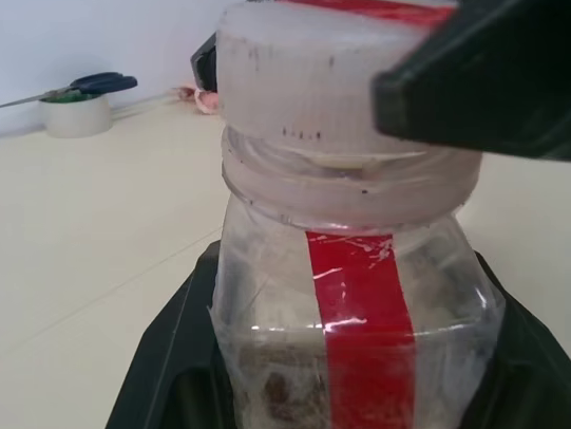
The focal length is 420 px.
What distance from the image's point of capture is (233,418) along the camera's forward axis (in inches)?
2.54

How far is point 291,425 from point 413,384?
0.75 inches

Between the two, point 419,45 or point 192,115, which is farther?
point 192,115

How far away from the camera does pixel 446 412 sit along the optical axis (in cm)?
6.2

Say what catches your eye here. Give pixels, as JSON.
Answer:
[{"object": "bottle", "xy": [353, 342]}]

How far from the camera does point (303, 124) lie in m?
0.05

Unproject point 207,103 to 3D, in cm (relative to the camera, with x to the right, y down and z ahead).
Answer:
(-11.8, -16.9, 63.1)

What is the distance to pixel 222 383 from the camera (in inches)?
2.38

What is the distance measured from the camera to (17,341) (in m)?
0.24

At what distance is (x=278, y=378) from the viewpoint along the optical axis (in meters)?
0.06

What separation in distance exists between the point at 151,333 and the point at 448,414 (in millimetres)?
46

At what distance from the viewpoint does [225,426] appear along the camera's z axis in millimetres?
63

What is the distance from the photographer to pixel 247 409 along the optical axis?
6.3 cm

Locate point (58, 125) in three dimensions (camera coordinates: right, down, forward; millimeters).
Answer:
(-294, -116, 541)

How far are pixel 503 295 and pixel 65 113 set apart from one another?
582 mm

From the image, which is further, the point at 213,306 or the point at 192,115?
the point at 192,115

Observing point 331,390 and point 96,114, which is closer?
point 331,390

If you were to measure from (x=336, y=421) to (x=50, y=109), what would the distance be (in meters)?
0.59
